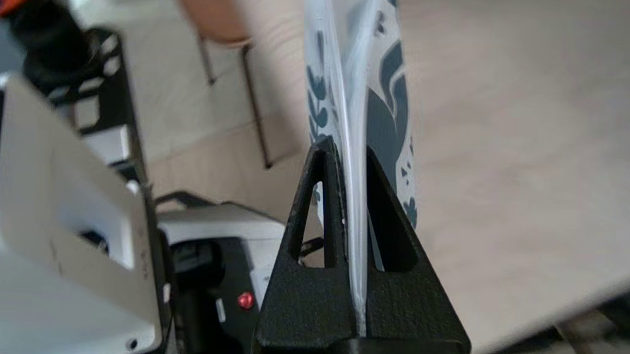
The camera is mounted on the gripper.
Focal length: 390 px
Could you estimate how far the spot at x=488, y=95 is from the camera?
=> about 298 millimetres
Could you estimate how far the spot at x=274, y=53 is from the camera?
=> about 345 millimetres
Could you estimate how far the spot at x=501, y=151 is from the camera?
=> about 270 millimetres
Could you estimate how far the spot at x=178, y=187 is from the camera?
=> about 1202 millimetres
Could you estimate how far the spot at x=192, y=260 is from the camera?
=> about 852 millimetres
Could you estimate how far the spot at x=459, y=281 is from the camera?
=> about 228 millimetres
